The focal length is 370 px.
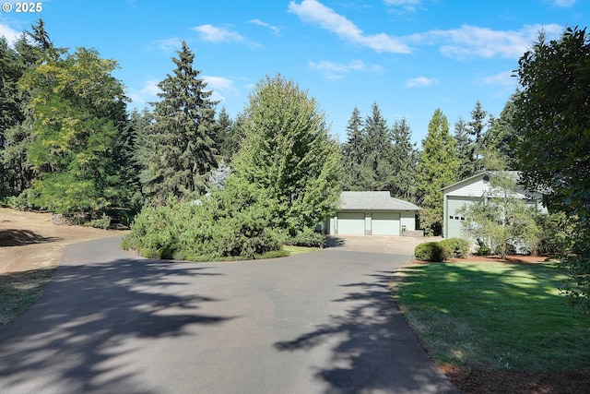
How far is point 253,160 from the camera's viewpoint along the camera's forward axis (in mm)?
24578

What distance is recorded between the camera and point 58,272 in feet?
44.6

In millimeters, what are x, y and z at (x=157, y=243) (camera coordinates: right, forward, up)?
(-7021, 18750, -2348)

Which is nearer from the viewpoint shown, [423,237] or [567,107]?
[567,107]

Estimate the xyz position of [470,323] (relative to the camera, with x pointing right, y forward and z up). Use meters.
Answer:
(3.36, 7.04, -2.42)

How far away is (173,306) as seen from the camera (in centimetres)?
866

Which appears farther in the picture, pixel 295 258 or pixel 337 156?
pixel 337 156

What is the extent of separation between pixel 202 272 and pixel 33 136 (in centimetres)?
3543

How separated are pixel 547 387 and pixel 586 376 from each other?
0.73 metres

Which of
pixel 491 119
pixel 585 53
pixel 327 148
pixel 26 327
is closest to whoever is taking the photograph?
pixel 585 53

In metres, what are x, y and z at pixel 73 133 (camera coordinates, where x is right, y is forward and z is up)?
(-19.46, 32.31, 5.58)

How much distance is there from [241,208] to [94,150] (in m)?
21.7

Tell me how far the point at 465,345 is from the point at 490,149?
2283 cm

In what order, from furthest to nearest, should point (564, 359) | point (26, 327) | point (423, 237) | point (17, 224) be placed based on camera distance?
point (423, 237) > point (17, 224) > point (26, 327) > point (564, 359)

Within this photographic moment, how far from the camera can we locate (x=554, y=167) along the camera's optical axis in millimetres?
3799

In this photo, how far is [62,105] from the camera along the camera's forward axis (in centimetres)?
3272

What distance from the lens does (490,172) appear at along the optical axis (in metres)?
20.8

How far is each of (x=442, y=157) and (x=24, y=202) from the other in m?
46.2

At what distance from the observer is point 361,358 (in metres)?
5.49

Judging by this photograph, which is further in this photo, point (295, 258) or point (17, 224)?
point (17, 224)

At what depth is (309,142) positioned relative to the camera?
2516cm

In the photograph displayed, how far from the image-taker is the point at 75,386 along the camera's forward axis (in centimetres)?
460

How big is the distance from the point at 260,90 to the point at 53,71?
68.9 ft
